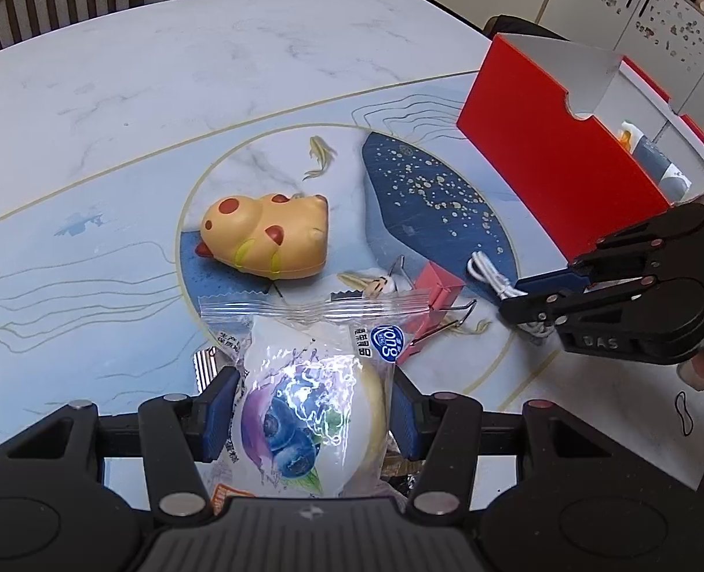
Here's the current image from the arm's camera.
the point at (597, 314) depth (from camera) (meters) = 0.197
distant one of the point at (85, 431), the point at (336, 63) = point at (336, 63)
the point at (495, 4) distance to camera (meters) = 1.855
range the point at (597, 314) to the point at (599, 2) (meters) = 2.038
